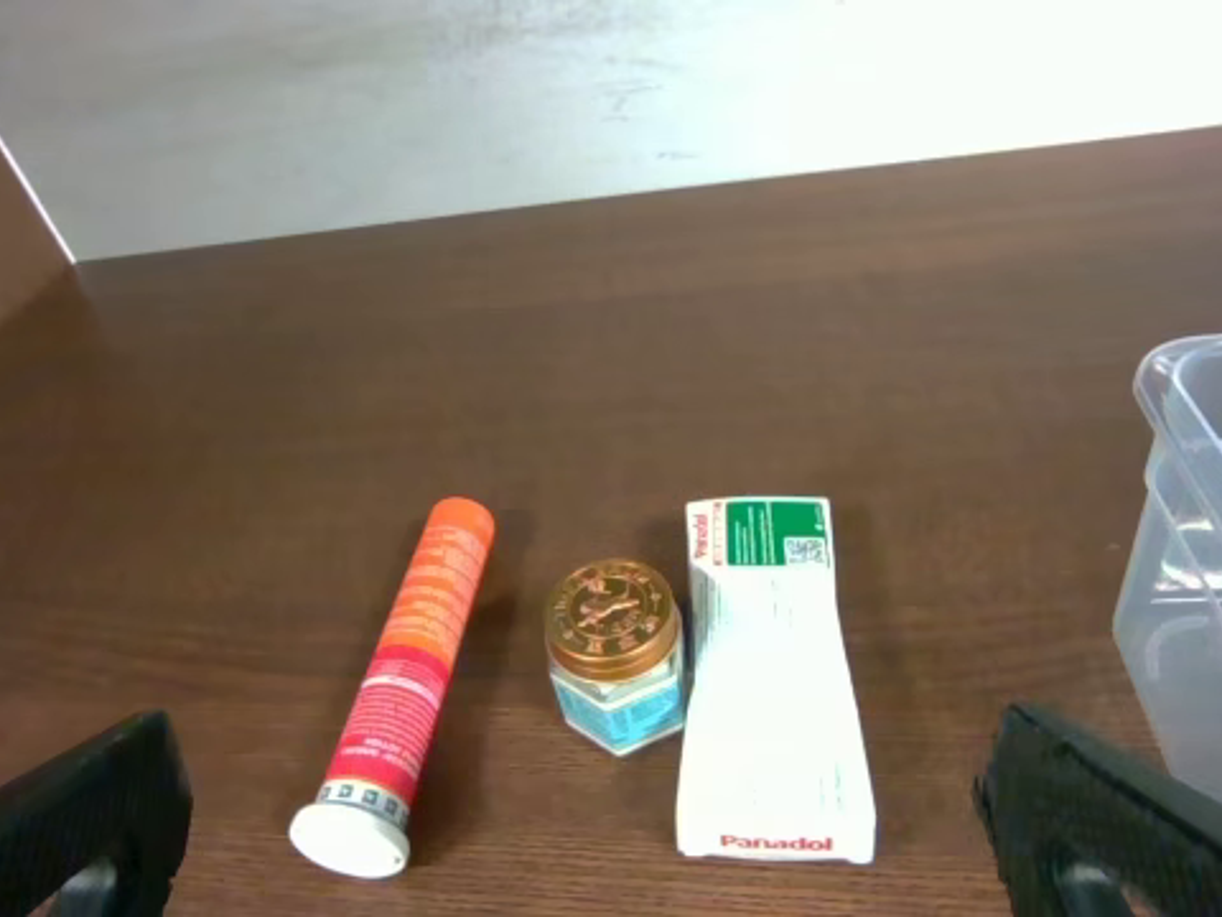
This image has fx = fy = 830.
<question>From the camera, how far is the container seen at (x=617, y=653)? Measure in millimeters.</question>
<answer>Approximately 234 mm.</answer>
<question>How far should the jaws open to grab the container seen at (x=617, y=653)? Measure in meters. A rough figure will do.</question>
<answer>It's about 0.04 m across.</answer>
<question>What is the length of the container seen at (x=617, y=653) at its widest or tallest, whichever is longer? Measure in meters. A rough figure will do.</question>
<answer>That's around 0.06 m.</answer>
